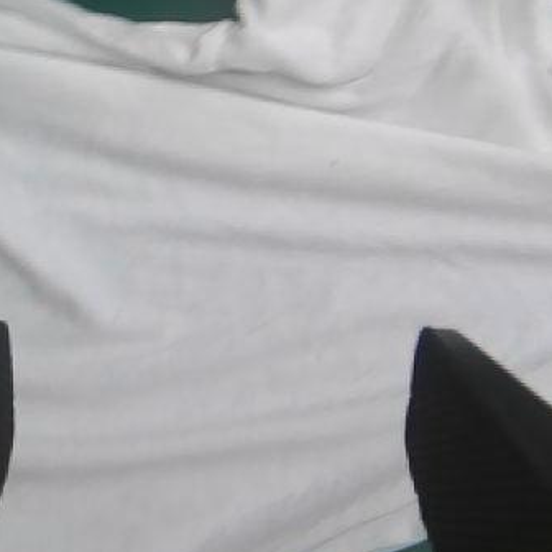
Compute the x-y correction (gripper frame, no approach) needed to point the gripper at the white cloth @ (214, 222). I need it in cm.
right by 0.3 cm; down by 8.2 cm
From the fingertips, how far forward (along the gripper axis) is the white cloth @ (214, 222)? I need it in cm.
23.7 cm
